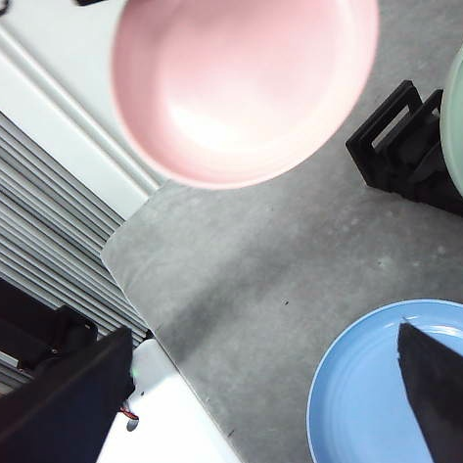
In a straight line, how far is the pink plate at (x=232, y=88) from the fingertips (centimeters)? 25.0
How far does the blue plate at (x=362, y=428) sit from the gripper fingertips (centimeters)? 32.1
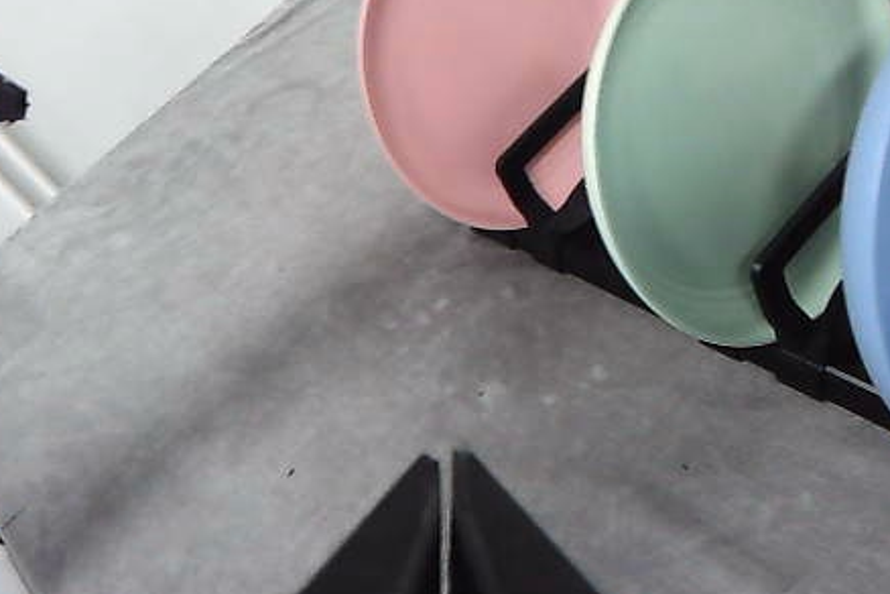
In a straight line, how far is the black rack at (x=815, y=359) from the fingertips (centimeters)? 34.7
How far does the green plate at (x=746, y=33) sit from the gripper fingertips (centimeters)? 36.6
